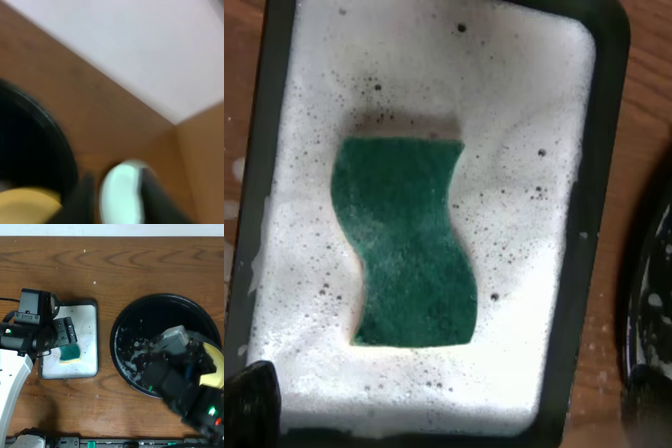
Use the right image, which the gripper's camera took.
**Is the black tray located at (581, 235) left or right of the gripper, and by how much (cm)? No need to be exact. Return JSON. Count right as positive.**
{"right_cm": 8}

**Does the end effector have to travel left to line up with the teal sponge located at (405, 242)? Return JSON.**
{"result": true}

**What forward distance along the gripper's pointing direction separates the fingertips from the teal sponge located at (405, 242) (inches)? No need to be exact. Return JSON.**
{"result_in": 5}

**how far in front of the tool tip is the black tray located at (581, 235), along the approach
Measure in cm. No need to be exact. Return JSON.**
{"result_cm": 16}

